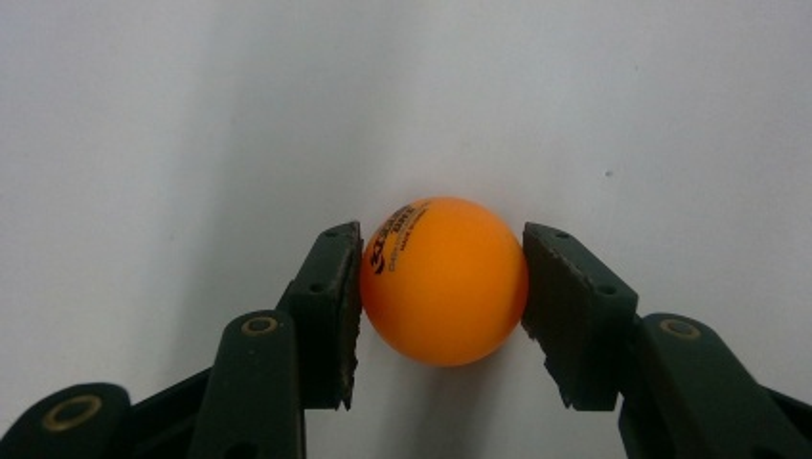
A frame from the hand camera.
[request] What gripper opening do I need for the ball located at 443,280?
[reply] Roughly 3cm
